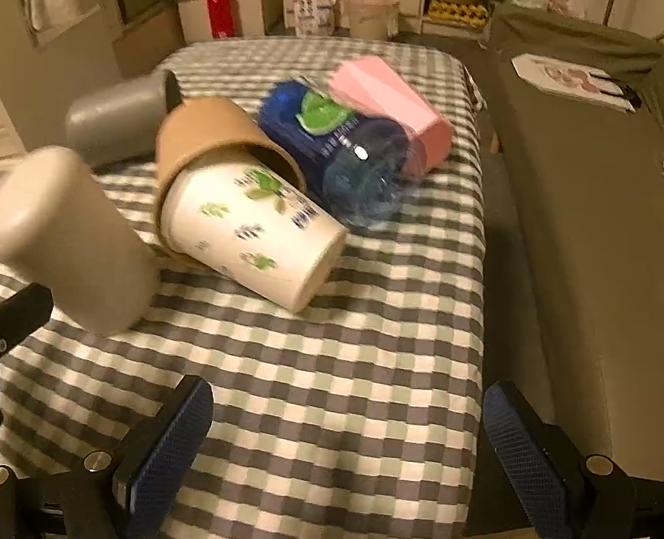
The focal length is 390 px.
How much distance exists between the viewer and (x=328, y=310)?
0.220 m

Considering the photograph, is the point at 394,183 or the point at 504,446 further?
the point at 394,183

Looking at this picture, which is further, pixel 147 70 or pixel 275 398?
pixel 147 70

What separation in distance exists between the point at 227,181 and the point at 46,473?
0.195 meters

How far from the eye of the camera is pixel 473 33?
167.2 cm

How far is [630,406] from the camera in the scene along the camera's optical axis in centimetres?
36.5

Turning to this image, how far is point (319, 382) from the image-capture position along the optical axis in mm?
195

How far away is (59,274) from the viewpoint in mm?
157

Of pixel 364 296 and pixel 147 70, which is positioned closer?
pixel 364 296

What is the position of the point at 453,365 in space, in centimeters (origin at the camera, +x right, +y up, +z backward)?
(6.4, -5.0, -19.6)

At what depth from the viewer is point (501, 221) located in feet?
2.886

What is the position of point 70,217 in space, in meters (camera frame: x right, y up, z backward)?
(-0.121, 0.024, -0.151)

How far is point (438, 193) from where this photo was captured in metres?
0.274

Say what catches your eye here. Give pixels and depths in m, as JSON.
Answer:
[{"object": "bottle", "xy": [344, 147], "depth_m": 0.215}, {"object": "beige cup", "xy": [73, 242], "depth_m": 0.156}, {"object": "sofa", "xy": [638, 204], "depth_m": 0.557}, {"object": "printed cup", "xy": [255, 236], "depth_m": 0.183}, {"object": "cloth", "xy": [325, 389], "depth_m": 0.193}]

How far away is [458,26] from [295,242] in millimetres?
2035

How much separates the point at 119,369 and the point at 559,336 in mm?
551

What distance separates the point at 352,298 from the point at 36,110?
4.507 feet

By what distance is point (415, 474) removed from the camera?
16.3cm
